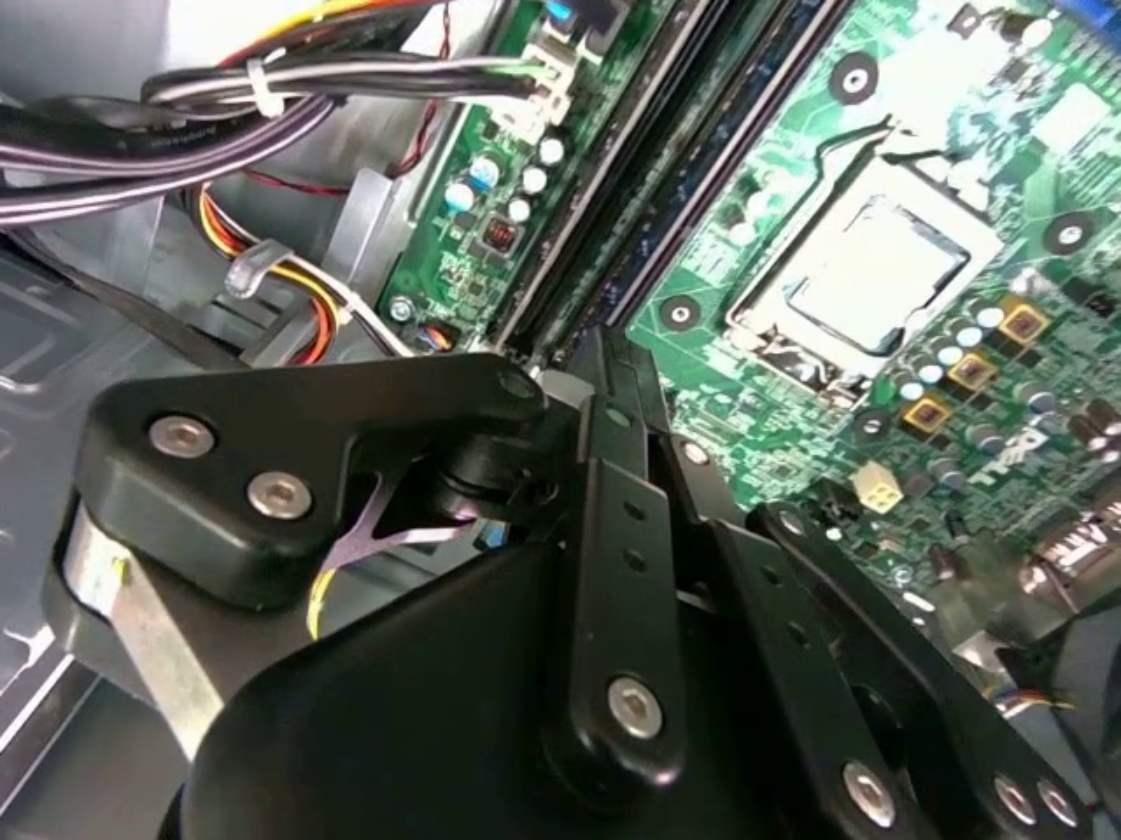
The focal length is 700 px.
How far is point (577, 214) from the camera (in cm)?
17.4
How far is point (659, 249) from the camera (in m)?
0.189
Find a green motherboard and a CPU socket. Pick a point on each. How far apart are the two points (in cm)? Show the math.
Green motherboard: pixel (881, 328), depth ≈ 20.0 cm
CPU socket: pixel (881, 249), depth ≈ 18.8 cm
Offset in the image plane ≈ 2.1 cm
Depth offset = 20.0 - 18.8 = 1.2 cm
Distance = sqrt(offset in the image plane^2 + depth offset^2) = sqrt(2.1^2 + 1.2^2) = 2.4 cm
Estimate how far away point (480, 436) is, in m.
0.110
